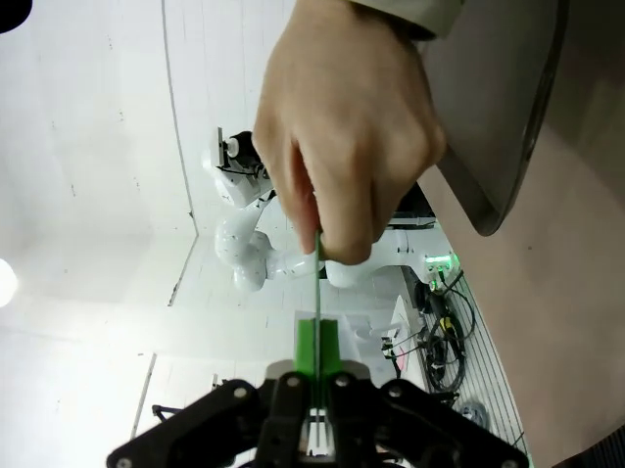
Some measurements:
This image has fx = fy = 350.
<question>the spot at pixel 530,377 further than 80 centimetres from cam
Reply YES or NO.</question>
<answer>NO</answer>
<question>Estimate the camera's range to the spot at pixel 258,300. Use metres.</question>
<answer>3.166 metres, roughly.</answer>
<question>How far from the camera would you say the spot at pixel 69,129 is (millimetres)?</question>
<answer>It's roughly 2844 millimetres from the lens.</answer>
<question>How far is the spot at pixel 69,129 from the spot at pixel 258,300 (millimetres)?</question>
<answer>Just about 2616 millimetres.</answer>
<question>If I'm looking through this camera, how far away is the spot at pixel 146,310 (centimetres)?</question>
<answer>Around 292.6 centimetres.</answer>
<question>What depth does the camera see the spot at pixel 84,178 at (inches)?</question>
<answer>The depth is 126.6 inches.</answer>
